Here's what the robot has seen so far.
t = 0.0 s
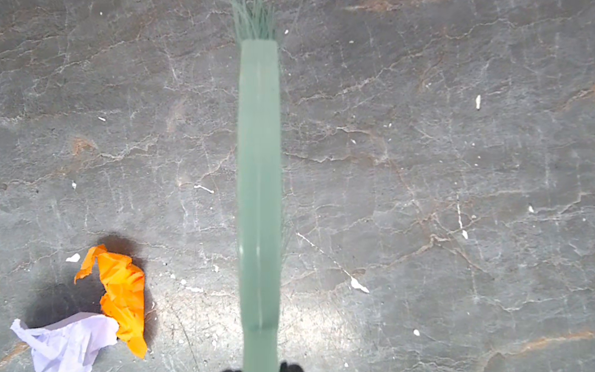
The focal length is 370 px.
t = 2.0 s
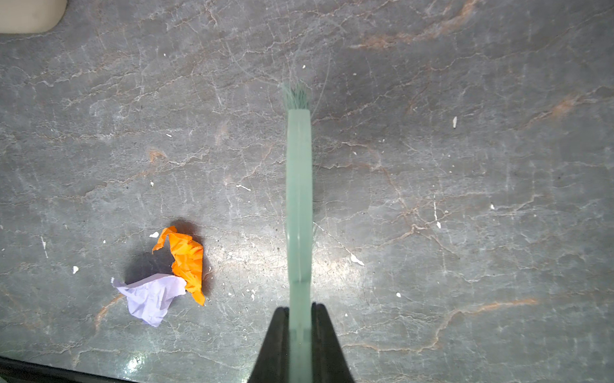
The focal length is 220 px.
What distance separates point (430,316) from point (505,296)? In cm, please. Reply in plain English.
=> About 7.2 cm apart.
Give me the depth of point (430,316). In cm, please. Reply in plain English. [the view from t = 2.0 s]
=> 23.2 cm or so.
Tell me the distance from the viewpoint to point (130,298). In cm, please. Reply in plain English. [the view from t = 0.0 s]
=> Around 26.8 cm.
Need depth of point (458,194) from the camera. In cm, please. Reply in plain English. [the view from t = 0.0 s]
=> Point (458,194) sits about 28.2 cm away.
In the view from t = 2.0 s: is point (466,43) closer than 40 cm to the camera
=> yes
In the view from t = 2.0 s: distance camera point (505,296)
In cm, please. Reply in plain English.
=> That's 22.3 cm.
